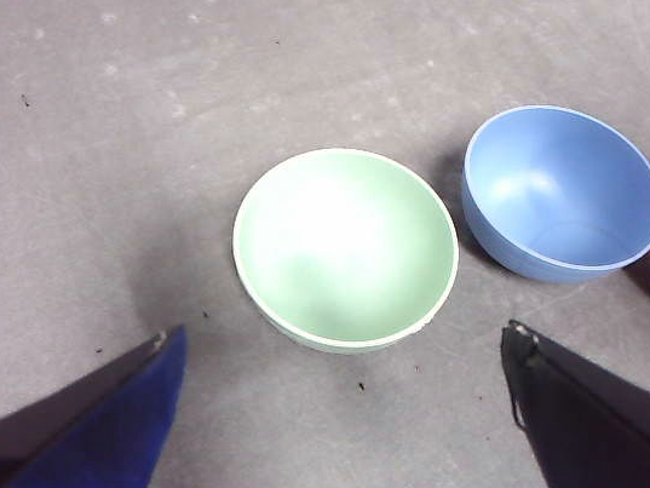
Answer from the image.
(1) gripper pushed 12 cm where it points... still short of the green bowl at <345, 241>? Write 1 for yes and 0 for no.
Solution: 1
(2) Which way is the blue bowl at <563, 204> from the gripper, left or right? Tell me briefly.
Solution: That's right.
